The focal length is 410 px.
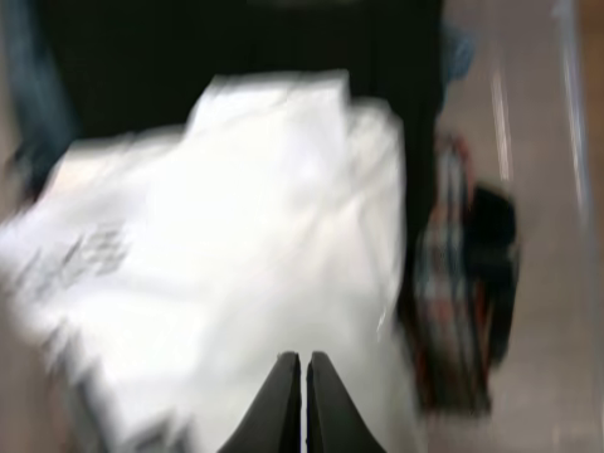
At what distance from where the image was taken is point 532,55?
0.33 meters

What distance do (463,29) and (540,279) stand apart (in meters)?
0.21

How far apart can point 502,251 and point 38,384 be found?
284 mm

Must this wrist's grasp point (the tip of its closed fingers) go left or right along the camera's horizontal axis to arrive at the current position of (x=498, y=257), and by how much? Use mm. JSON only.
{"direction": "right", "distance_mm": 98}

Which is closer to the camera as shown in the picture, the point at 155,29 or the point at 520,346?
the point at 155,29

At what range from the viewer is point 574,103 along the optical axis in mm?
334

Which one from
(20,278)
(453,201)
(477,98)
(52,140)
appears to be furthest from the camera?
(477,98)

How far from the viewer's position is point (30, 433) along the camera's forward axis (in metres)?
0.25

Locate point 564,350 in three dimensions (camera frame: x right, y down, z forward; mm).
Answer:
(216, 102, 330)

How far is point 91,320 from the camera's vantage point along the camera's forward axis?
14.7 centimetres

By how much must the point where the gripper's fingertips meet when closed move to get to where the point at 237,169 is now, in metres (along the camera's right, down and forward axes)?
(-0.024, -0.055, 0.057)

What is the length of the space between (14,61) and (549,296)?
1.245 ft

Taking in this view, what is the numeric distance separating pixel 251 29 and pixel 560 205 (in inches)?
11.54

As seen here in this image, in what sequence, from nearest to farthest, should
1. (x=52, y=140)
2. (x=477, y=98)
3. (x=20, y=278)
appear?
(x=20, y=278) < (x=52, y=140) < (x=477, y=98)

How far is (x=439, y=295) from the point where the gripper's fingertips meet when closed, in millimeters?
130

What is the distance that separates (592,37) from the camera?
13.32 inches

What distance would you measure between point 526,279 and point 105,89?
1.048 feet

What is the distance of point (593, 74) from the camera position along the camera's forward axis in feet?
1.11

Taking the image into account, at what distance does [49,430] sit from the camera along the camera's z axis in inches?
10.07

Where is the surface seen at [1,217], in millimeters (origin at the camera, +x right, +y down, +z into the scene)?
(-185, -6, 252)

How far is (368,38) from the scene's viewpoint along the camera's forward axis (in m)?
0.17

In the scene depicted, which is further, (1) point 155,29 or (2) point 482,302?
(2) point 482,302

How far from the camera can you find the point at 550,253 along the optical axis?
0.33 meters

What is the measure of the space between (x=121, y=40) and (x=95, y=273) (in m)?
0.09

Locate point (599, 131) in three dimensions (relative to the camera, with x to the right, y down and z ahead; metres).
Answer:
(0.252, -0.080, 0.339)

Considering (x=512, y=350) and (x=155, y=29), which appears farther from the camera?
(x=512, y=350)

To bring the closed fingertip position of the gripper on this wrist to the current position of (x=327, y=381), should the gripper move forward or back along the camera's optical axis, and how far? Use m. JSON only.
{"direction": "back", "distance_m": 0.020}
